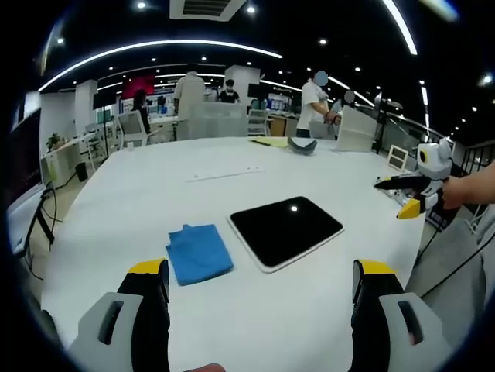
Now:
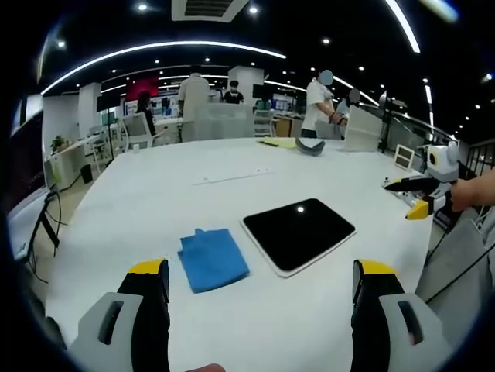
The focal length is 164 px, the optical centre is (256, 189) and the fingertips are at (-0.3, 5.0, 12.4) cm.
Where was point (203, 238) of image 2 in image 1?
[190, 233]
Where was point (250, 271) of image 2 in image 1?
[234, 266]
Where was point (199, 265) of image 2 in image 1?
[185, 259]
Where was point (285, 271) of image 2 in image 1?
[269, 267]
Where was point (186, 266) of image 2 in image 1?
[174, 260]
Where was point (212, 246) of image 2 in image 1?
[198, 241]
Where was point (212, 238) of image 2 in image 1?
[199, 233]
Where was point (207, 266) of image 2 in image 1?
[193, 261]
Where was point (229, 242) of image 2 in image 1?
[215, 238]
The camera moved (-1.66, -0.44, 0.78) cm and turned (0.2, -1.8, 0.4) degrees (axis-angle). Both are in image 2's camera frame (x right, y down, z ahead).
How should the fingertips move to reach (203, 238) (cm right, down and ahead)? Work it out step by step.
In image 1: (190, 233)
Lens distortion: small
With the camera's turn undone = (190, 233) rotated by (-0.2, 1.8, -0.4) degrees = (196, 234)
Disparity in x = 196 − 203 = -7 px, too small to triangulate
Depth ≈ 26.9 cm
Right of the camera ≈ -9.3 cm
Down from the camera ≈ 8.5 cm
From the fingertips = (right, down, depth) − fingertips = (-9.3, 8.5, 26.9) − (-0.3, 5.0, 12.4) = (-9.0, 3.5, 14.5) cm
Between the fingers? no
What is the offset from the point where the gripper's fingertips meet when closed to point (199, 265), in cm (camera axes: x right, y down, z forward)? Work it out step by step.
In image 1: (185, 259)
Lens distortion: too large to triangulate
Depth ≈ 22.9 cm
Right of the camera ≈ -9.0 cm
Down from the camera ≈ 11.9 cm
From the fingertips = (right, down, depth) − fingertips = (-9.0, 11.9, 22.9) − (-0.3, 5.0, 12.4) = (-8.7, 6.9, 10.5) cm
Between the fingers? no
